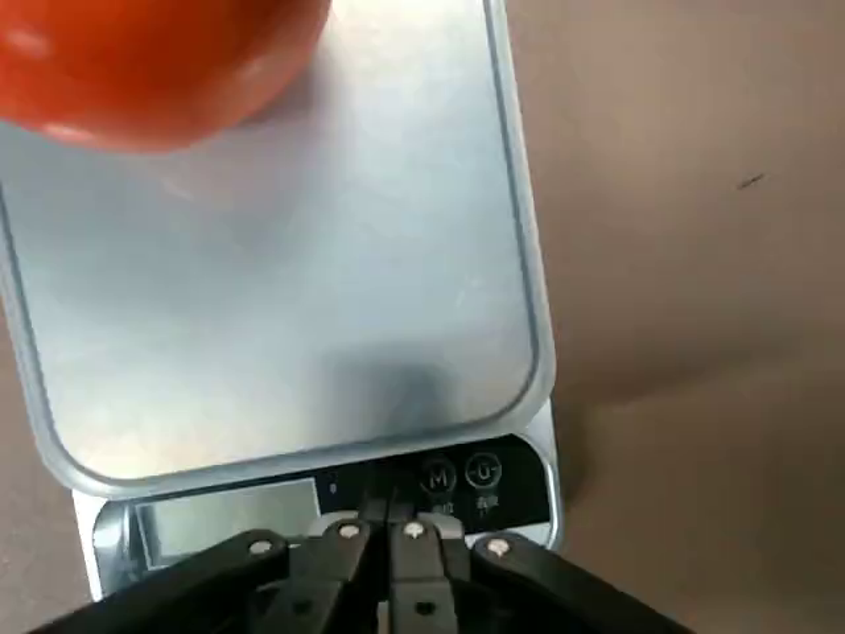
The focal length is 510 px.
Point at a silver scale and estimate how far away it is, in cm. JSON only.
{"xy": [283, 307], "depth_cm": 14.1}
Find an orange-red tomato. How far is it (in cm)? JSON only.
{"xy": [98, 73], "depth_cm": 8.5}
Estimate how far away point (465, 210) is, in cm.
14.2
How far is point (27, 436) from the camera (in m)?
0.17
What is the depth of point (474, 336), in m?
0.14
